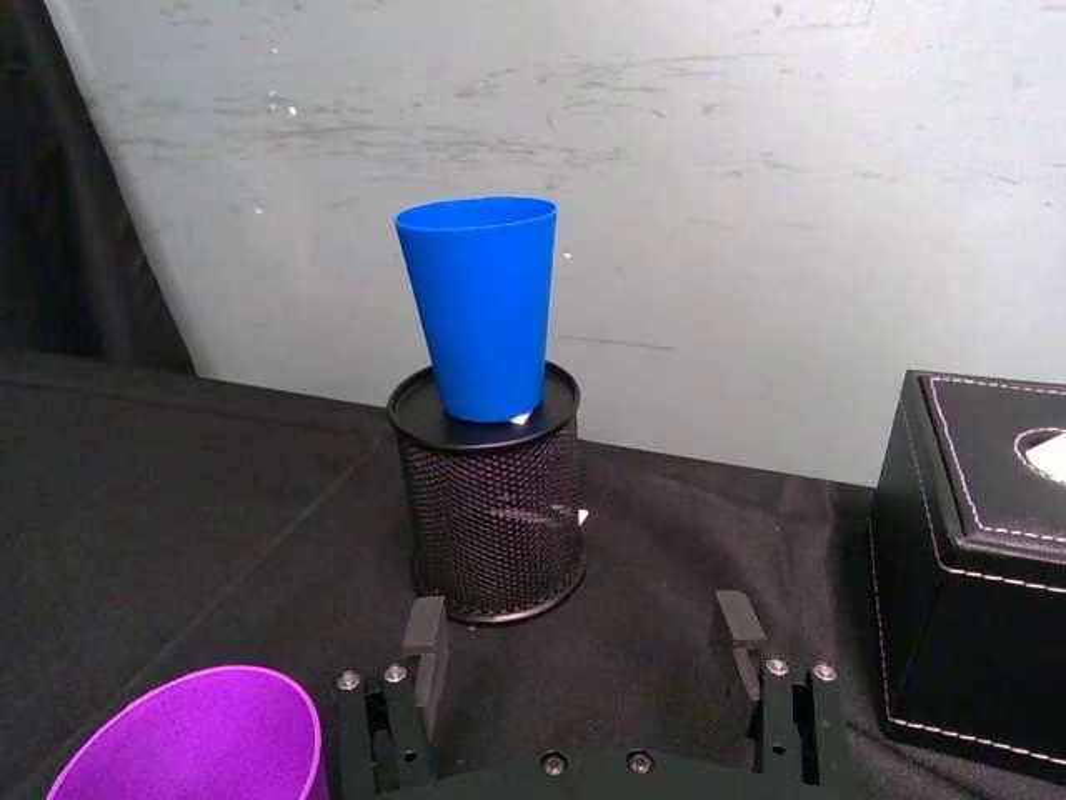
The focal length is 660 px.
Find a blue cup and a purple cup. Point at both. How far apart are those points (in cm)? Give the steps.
Blue cup: pixel (475, 250), depth ≈ 22.8 cm
Purple cup: pixel (227, 732), depth ≈ 18.8 cm
Gap across the image ≈ 16.3 cm
Depth gap = 22.8 - 18.8 = 4.0 cm
Distance = √(gap across the image² + depth gap²) = √(16.3² + 4.0²) = 16.8 cm
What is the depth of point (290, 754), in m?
0.187
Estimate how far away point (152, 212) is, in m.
0.876
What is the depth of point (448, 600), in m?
0.303
